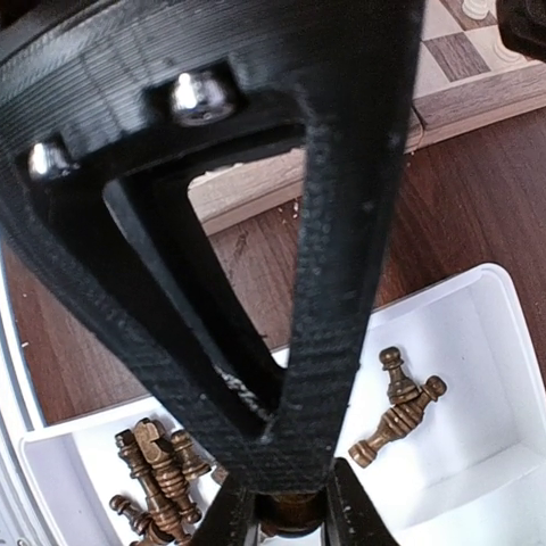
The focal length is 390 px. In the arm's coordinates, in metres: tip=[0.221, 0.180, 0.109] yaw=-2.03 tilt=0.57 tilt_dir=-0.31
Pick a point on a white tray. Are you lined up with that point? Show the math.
White tray: pixel (474, 478)
Spot straight below the gripper: (290, 477)
Error right in the image: about 0.088 m
Error up in the image: about -0.042 m
Image right, in the arm's axes = (cos(yaw), sin(yaw)) = (cos(-2.03), sin(-2.03)) = (-0.443, -0.896)
Image up, in the arm's axes = (-sin(yaw), cos(yaw)) = (0.896, -0.443)
Move = error right * image right + error up * image up = 0.088 * (-0.443, -0.896) + (-0.042) * (0.896, -0.443) = (-0.077, -0.060) m
Goal = tip + move = (0.221, 0.180) + (-0.077, -0.060) = (0.144, 0.120) m
Length of the move = sqrt((-0.077)^2 + (-0.060)^2) = 0.098 m
Lined up (within 0.02 m)? 0.098 >= 0.02, so no
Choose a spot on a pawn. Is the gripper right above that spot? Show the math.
Pawn: pixel (400, 420)
Spot straight below the gripper: (290, 477)
Error right in the image: about 0.045 m
Error up in the image: about -0.006 m (as if seen from straight overhead; perspective puts the point's pixel above the landing spot)
Image right, in the arm's axes = (cos(yaw), sin(yaw)) = (cos(-2.03), sin(-2.03)) = (-0.443, -0.896)
Image up, in the arm's axes = (-sin(yaw), cos(yaw)) = (0.896, -0.443)
Move = error right * image right + error up * image up = 0.045 * (-0.443, -0.896) + (-0.006) * (0.896, -0.443) = (-0.025, -0.038) m
Goal = tip + move = (0.221, 0.180) + (-0.025, -0.038) = (0.196, 0.142) m
Length of the move = sqrt((-0.025)^2 + (-0.038)^2) = 0.045 m
Lined up (within 0.02 m)? 0.045 >= 0.02, so no
